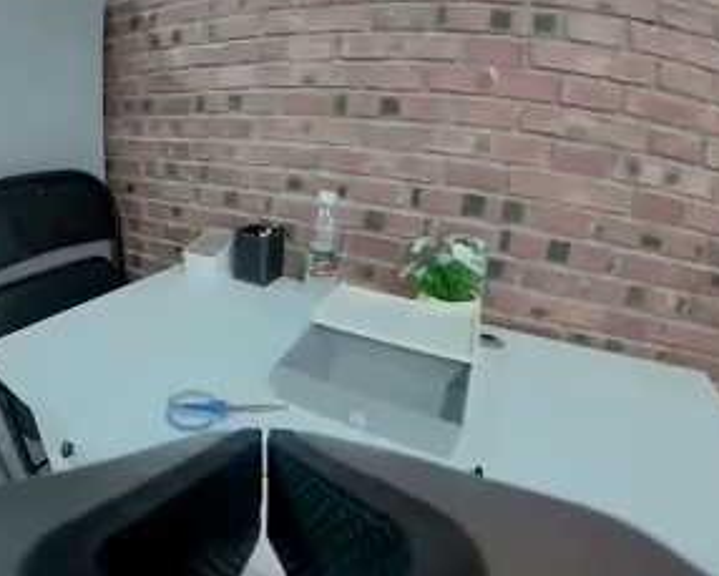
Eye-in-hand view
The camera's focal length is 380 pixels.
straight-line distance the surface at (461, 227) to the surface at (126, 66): 0.967 metres
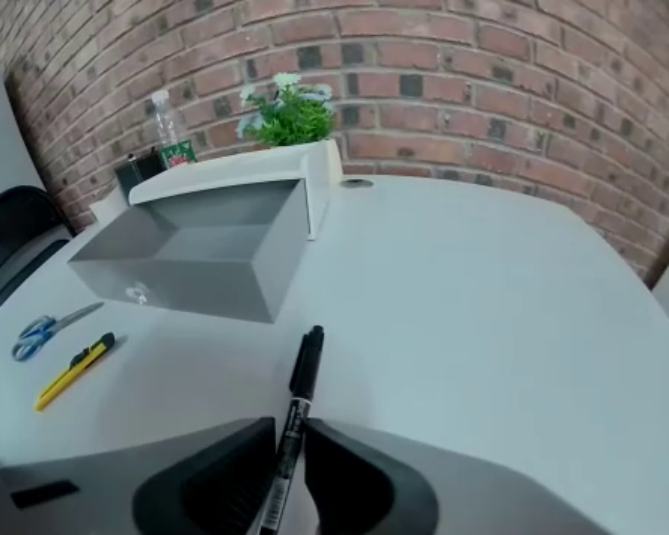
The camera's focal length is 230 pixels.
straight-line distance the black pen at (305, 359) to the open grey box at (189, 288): 0.094 metres
